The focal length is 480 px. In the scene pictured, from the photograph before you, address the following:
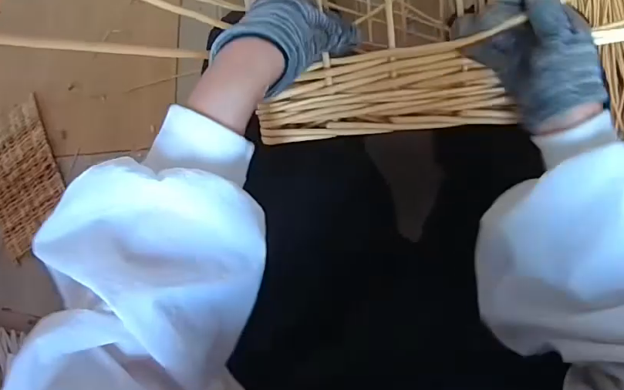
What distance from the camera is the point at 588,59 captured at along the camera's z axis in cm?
26.7

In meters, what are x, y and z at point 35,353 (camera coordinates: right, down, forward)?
(-0.160, 0.097, 0.231)

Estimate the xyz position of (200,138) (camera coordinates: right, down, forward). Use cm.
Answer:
(-6.7, -3.2, 27.5)

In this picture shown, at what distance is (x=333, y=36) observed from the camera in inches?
13.93

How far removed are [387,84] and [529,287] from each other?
7.65 inches

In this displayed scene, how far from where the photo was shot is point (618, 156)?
0.24 metres

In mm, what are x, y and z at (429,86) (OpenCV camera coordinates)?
(95, -87, 367)

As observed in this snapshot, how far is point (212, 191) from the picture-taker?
0.851 ft

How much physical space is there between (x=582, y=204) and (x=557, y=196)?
19mm

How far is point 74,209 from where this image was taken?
0.25 meters

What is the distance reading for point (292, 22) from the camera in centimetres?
30.2

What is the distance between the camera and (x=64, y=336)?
0.24 metres

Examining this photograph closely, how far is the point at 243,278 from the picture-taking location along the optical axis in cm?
28.8

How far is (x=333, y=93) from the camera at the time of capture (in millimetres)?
381
